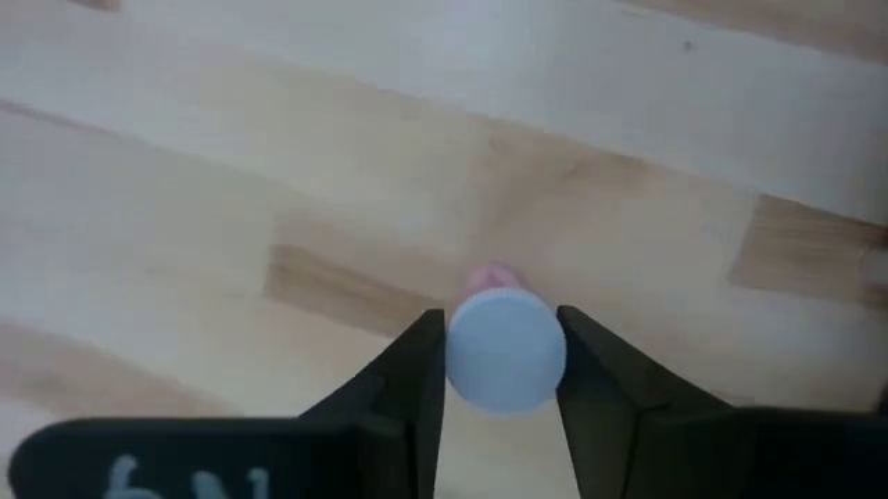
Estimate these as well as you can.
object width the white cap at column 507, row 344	2.4 cm
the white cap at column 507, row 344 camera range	9.2 cm
